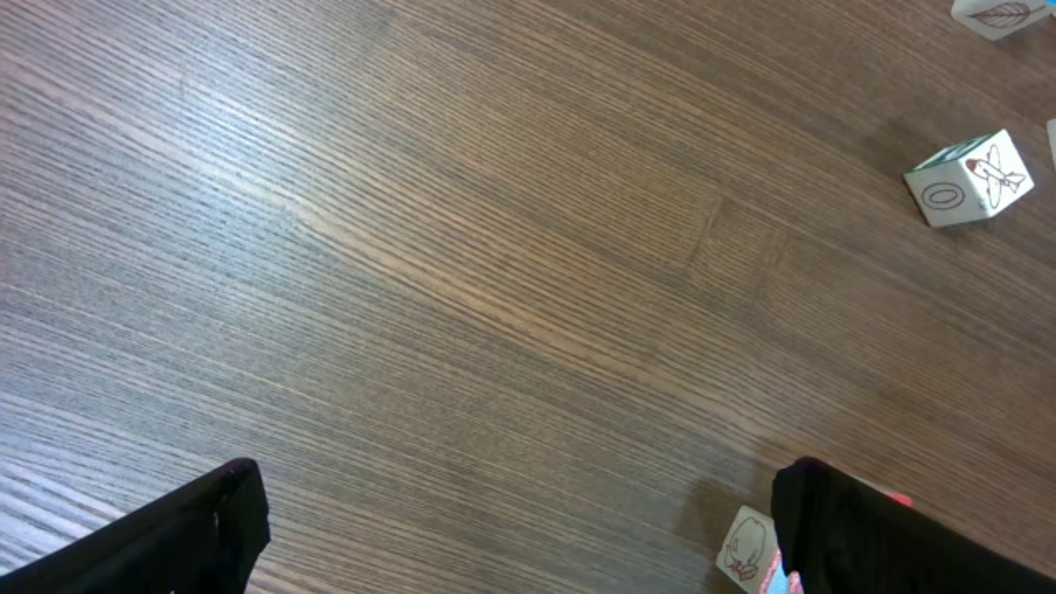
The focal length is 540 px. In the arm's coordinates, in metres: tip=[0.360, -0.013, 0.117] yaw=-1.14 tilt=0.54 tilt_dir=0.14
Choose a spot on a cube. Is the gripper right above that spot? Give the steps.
Cube: pixel (966, 183)
Going straight down, the gripper lands at: (473, 396)
Gap right in the image ~ 0.217 m
Gap up in the image ~ 0.095 m
Image right, in the arm's axes = (cos(yaw), sin(yaw)) = (cos(-1.14), sin(-1.14)) = (0.418, -0.909)
Image up, in the arm's axes = (-sin(yaw), cos(yaw)) = (0.909, 0.418)
Move = gap right * image right + gap up * image up = 0.217 * (0.418, -0.909) + 0.095 * (0.909, 0.418) = (0.177, -0.158) m
Target = tip + move = (0.360, -0.013) + (0.177, -0.158) = (0.537, -0.171) m
Length of the move = sqrt(0.177**2 + (-0.158)**2) = 0.237 m
Lined up (within 0.02 m)? 0.237 >= 0.02, so no
